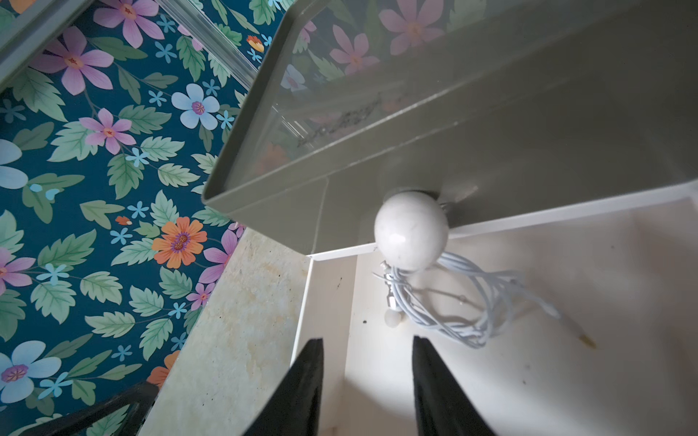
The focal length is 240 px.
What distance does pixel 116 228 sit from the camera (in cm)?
47.0

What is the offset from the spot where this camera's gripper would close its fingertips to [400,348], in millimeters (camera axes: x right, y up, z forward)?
(27, -38, 76)

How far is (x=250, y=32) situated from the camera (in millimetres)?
499

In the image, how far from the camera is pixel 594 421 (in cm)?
11.0

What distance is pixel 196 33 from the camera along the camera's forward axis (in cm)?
51.3

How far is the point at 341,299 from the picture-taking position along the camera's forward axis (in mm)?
197

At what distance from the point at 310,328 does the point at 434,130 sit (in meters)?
0.148

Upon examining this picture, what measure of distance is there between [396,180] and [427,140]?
19mm

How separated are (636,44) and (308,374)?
0.356ft

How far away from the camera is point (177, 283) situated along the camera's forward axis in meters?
0.552

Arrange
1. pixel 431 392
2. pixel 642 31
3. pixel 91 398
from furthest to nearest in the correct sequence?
pixel 91 398, pixel 431 392, pixel 642 31

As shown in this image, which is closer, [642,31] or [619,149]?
[642,31]

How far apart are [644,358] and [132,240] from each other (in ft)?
2.287

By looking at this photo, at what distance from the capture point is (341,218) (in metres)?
0.117

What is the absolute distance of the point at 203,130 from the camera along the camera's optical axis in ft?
1.830

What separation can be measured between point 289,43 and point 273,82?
43 mm

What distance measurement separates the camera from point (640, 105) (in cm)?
5.9

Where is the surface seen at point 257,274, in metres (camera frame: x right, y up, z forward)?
(-0.188, -0.106, 0.445)

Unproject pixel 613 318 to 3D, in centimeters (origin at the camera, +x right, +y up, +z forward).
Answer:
(12.7, -5.0, 12.2)

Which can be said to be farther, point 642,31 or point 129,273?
point 129,273

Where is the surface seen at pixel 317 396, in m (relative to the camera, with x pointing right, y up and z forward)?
(-0.016, -0.063, 0.090)

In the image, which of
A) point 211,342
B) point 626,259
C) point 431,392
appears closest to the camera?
point 431,392

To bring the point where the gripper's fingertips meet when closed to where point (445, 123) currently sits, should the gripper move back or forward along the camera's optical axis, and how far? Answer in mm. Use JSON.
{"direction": "back", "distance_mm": 28}

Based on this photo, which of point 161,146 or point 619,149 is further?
point 161,146

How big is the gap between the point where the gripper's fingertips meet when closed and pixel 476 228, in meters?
0.072

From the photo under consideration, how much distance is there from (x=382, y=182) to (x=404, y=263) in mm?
29

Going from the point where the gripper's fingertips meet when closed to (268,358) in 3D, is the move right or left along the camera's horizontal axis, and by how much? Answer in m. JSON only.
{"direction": "left", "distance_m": 0.127}
